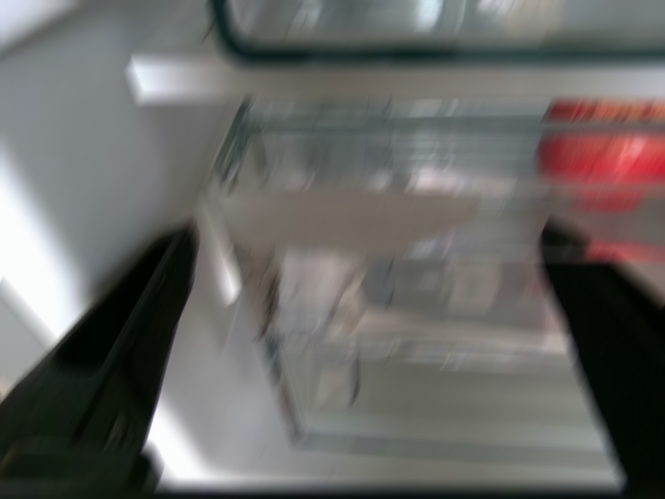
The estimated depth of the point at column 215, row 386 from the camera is 15.3 cm.
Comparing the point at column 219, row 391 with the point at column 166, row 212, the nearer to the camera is the point at column 166, row 212.
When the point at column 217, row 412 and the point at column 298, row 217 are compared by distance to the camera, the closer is the point at column 298, row 217.
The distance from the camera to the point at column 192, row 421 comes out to 14.3 cm.
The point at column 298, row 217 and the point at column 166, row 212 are 3.6 cm apart.
